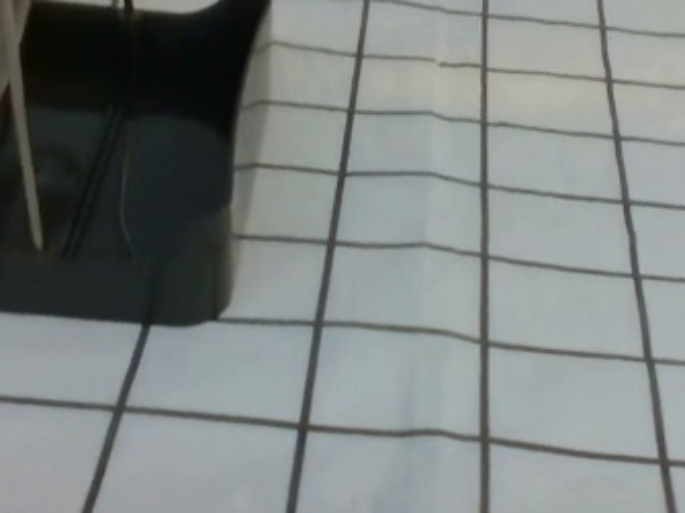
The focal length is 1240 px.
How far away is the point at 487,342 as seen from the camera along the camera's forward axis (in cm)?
36.6

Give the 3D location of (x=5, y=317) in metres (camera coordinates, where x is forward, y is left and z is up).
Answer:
(0.359, 0.096, -0.018)

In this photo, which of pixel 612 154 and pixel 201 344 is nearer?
pixel 201 344

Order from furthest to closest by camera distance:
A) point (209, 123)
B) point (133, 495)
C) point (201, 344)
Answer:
point (209, 123) → point (201, 344) → point (133, 495)

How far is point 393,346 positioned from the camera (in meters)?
0.362

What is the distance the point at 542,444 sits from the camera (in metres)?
0.337

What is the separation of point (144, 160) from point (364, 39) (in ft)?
0.392

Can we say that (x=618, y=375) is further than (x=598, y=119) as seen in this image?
No

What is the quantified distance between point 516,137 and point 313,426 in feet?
0.533

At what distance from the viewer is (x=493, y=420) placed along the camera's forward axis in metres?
0.343

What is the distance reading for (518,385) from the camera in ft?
1.162

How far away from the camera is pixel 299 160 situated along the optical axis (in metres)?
0.432

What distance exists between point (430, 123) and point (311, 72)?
5.3 centimetres

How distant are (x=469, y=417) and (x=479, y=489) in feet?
0.084

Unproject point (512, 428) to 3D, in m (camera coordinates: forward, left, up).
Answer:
(0.341, -0.047, -0.048)

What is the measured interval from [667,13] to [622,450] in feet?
0.835

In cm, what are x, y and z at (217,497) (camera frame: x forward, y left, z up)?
(31.4, 3.2, -6.1)

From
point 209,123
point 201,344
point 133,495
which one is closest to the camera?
point 133,495

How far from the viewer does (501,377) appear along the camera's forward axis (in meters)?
0.356

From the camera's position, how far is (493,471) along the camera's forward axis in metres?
0.328

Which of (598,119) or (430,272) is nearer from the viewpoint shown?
(430,272)

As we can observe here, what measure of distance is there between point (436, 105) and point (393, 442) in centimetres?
17.1

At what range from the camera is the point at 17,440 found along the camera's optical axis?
325 millimetres
